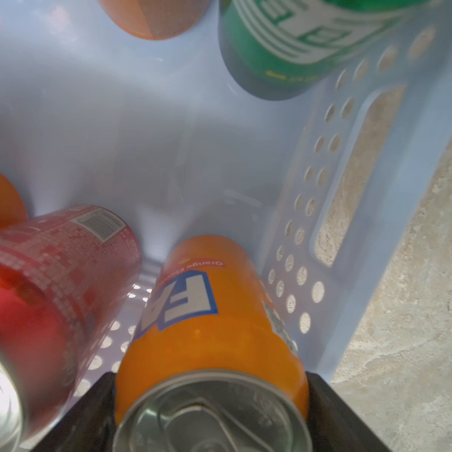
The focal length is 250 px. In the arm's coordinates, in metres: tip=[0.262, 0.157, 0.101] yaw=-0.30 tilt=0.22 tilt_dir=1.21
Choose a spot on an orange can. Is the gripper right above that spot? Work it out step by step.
Orange can: pixel (211, 313)
Spot straight below the gripper: (209, 282)
Gap right in the image: about -0.001 m
Gap up in the image: about 0.029 m, ignoring height (the point only appears below the landing spot because of the viewpoint)
Image right, in the arm's axes = (cos(yaw), sin(yaw)) = (cos(-0.30), sin(-0.30)) = (0.955, -0.296)
Image up, in the arm's axes = (-sin(yaw), cos(yaw)) = (0.296, 0.955)
Move = gap right * image right + gap up * image up = -0.001 * (0.955, -0.296) + 0.029 * (0.296, 0.955) = (0.008, 0.028) m
New position = tip + move = (0.262, 0.157) + (0.008, 0.028) = (0.270, 0.185) m
Distance to move = sqrt(0.008^2 + 0.028^2) = 0.029 m
Lined up (within 0.02 m)? 0.029 >= 0.02, so no
